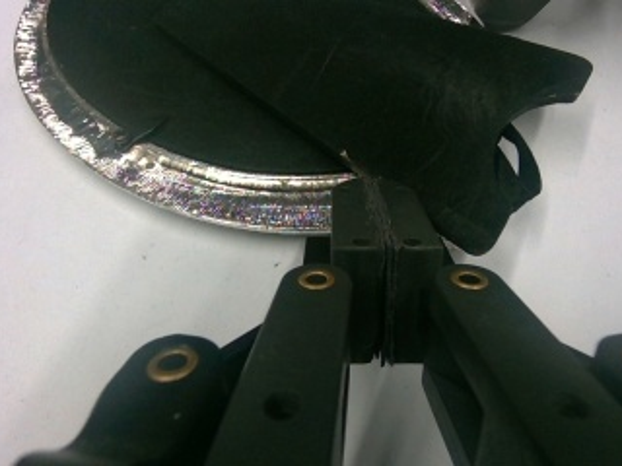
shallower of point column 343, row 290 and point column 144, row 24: point column 343, row 290
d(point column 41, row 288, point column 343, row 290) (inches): 3.8
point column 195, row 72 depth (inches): 5.1
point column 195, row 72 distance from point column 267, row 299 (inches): 2.8
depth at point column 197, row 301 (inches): 4.5
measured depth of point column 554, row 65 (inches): 4.0
